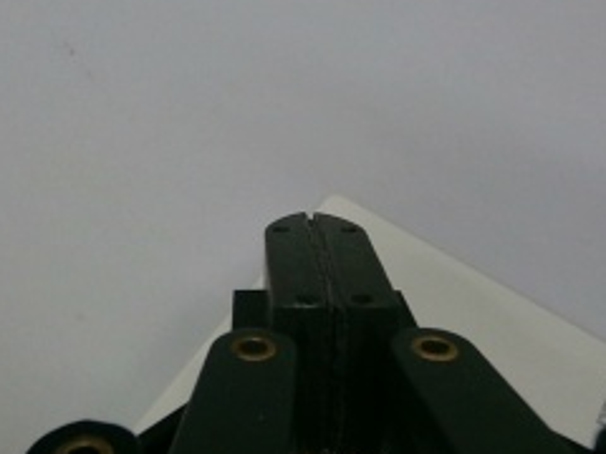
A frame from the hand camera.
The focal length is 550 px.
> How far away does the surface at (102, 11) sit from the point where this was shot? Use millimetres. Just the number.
220
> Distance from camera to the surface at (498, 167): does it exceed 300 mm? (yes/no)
No
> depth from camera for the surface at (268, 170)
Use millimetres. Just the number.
177
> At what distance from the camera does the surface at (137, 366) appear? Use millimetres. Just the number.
139
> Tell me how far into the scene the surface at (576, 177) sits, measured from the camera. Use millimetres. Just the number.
182
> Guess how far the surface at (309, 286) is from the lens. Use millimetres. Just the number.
83
